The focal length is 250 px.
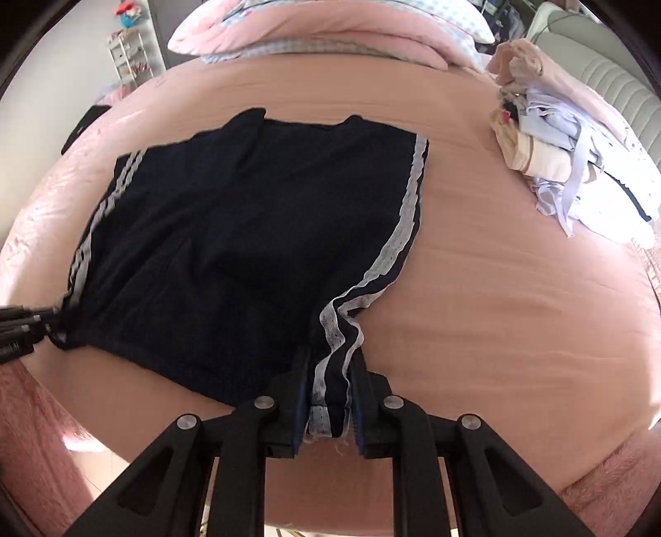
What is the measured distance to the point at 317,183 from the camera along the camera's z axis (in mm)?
167

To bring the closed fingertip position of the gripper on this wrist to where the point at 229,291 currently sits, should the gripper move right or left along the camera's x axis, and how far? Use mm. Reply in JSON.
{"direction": "left", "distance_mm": 59}

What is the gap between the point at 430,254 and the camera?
0.141m

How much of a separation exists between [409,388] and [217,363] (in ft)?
0.322

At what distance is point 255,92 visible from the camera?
28.7 cm

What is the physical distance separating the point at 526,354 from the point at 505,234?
0.284ft

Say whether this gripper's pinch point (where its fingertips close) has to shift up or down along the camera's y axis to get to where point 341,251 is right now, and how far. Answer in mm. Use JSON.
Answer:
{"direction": "up", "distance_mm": 57}

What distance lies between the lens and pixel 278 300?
0.135 metres

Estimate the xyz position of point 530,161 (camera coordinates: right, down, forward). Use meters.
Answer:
(0.188, -0.119, 0.164)

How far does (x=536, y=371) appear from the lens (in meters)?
0.105

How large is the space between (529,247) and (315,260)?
0.155m

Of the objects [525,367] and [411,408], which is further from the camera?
[525,367]

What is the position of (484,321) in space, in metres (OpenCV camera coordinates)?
(0.083, 0.018, 0.121)

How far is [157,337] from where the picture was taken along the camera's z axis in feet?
0.425

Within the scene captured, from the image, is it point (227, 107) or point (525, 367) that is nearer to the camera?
point (525, 367)

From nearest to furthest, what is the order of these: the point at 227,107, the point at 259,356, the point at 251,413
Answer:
the point at 251,413
the point at 259,356
the point at 227,107

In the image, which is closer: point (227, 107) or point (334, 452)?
point (334, 452)

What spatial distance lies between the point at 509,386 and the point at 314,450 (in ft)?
0.339

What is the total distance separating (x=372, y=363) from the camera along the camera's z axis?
0.374 ft

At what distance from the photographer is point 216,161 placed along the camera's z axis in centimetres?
18.9

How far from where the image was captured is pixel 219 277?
0.141m

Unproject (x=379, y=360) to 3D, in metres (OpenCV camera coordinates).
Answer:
(0.023, 0.034, 0.115)

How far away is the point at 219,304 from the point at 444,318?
0.123m

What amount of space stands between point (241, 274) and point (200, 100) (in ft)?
1.268

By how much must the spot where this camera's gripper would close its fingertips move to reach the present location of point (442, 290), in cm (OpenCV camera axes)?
(5.9, -3.5, 0.1)

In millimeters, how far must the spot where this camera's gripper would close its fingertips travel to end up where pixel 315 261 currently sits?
53

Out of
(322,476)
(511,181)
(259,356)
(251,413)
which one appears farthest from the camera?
(511,181)
